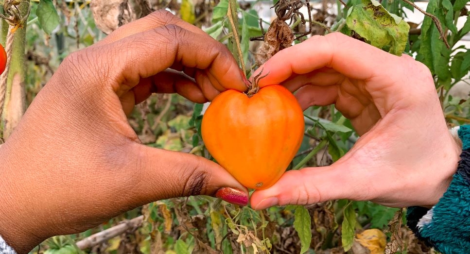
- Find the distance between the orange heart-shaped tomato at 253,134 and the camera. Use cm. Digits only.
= 40.7
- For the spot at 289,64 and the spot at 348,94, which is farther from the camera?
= spot at 348,94
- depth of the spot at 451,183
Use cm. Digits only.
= 44.5
